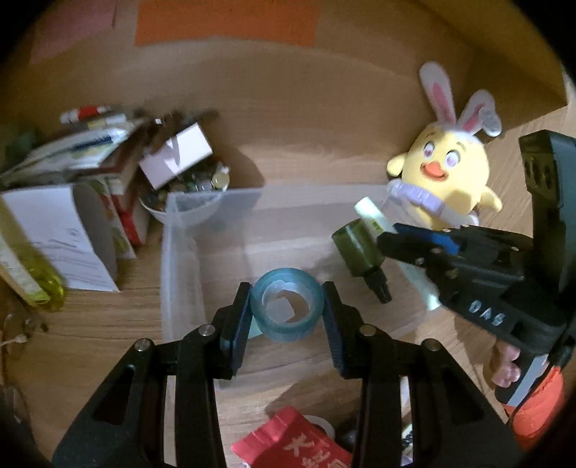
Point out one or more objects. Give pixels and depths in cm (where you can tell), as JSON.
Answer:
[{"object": "yellow-green bottle", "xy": [32, 274]}, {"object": "clear plastic bin", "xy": [180, 252]}, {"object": "dark green bottle", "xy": [362, 257], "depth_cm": 21.5}, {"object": "red packet", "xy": [295, 443]}]

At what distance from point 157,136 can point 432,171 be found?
1.147 feet

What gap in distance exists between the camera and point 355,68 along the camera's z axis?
0.749 feet

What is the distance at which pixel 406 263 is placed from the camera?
13.7 cm

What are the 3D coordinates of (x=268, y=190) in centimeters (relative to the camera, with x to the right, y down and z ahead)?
(-1.9, -4.0, 20.4)

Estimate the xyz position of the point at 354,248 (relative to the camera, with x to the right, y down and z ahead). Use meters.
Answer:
(0.068, 0.015, 0.218)

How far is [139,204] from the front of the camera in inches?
7.99

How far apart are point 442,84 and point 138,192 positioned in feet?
1.47

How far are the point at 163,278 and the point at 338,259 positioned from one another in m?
0.19

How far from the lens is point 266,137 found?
0.28 meters

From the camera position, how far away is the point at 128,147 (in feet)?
0.52

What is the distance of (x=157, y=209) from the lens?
0.654 feet

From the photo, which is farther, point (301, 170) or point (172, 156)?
point (301, 170)

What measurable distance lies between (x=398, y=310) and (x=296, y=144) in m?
0.26

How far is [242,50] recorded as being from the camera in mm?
183

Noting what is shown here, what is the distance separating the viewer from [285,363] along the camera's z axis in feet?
0.56

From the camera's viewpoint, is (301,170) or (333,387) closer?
(333,387)

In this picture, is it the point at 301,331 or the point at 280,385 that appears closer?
the point at 301,331
